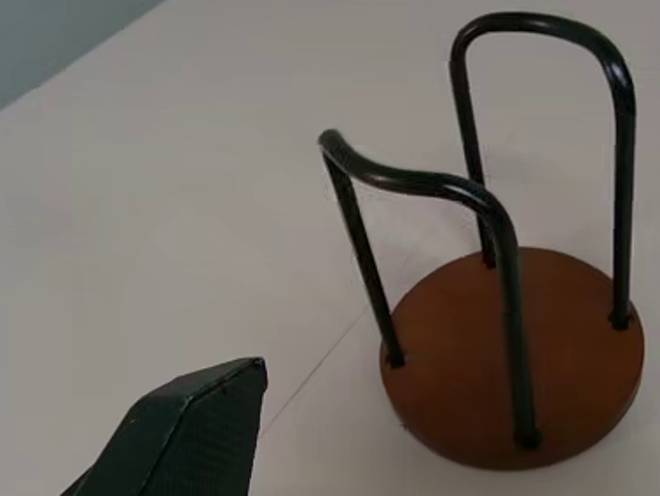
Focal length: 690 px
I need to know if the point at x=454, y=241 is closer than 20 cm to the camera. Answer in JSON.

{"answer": false}

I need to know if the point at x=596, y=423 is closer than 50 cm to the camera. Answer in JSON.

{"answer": true}

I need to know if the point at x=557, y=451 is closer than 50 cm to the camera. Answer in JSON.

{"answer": true}

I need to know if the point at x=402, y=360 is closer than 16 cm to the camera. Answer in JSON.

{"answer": false}

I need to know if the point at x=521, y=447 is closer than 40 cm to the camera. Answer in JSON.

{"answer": true}

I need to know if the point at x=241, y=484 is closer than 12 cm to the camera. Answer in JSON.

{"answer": true}

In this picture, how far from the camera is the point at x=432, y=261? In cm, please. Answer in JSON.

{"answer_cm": 32.0}

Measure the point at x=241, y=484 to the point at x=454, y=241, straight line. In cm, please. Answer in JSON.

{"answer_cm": 24.3}

